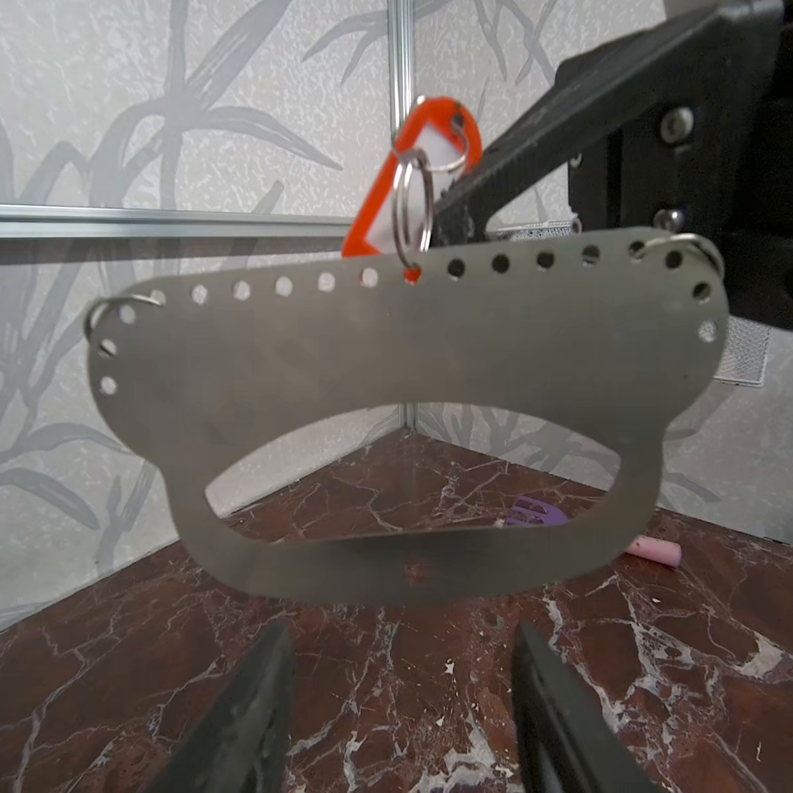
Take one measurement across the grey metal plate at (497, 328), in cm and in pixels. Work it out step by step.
Actual size ~ 13.4 cm
Opposite edges: (143, 456), (696, 397)
Size in pixels = sqrt((696 - 143)**2 + (456 - 397)**2) = 556 px
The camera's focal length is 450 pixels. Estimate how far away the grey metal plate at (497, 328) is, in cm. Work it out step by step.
Depth = focal length * actual size / size in pixels = 450 * 13.4 / 556 = 10.8 cm
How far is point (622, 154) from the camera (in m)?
0.125
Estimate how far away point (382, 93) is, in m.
0.819
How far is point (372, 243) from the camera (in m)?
0.107
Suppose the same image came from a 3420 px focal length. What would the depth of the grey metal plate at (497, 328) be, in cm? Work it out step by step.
Depth = focal length * actual size / size in pixels = 3420 * 13.4 / 556 = 82.4 cm
